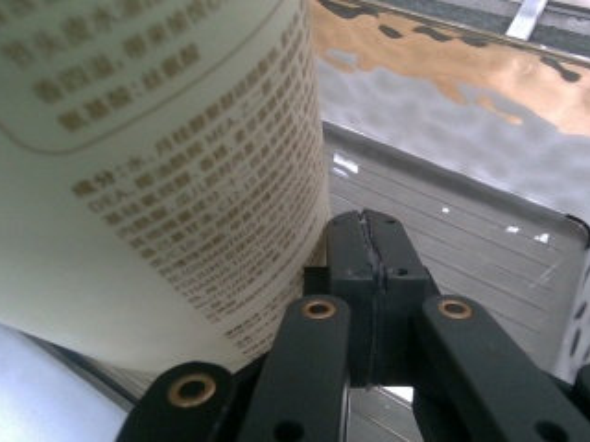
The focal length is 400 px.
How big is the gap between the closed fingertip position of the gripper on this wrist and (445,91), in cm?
9.2

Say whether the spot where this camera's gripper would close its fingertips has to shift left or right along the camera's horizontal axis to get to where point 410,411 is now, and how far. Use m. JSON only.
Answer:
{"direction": "right", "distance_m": 0.026}

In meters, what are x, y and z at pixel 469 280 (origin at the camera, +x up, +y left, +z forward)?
(-0.026, -0.076, 0.168)

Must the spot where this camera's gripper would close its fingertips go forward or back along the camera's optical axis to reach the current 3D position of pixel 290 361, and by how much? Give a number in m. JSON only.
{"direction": "back", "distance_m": 0.051}

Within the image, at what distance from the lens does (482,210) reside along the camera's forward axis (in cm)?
18.3

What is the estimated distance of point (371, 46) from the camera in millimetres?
165

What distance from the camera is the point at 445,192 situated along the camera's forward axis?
191 mm

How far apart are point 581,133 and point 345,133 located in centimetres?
10.9

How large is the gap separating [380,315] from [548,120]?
0.390 ft

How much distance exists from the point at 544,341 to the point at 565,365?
0.012 m

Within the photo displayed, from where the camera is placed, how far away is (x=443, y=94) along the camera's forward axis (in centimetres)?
16.4

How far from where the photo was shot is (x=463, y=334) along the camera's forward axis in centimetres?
6.3

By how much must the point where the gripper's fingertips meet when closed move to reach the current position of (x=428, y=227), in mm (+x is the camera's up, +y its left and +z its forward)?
(5, -45, 72)

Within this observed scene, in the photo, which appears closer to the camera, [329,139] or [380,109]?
[380,109]

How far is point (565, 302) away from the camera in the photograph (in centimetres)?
15.8

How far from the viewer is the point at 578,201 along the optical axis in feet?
0.545

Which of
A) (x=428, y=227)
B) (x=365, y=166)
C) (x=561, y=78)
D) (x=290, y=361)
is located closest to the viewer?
(x=290, y=361)

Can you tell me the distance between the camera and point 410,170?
199 millimetres

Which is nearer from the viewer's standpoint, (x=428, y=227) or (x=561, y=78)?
(x=561, y=78)

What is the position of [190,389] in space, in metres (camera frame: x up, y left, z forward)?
(-0.025, 0.016, 0.061)

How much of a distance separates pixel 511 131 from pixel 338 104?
0.085 meters

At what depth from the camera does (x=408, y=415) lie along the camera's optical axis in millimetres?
145

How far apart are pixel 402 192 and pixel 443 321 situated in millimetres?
134

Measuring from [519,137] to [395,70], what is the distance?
0.059 metres

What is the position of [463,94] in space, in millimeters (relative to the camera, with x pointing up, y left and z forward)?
(52, -69, 158)

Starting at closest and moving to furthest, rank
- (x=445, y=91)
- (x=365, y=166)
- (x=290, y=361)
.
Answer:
1. (x=290, y=361)
2. (x=445, y=91)
3. (x=365, y=166)

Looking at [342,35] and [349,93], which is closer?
[342,35]
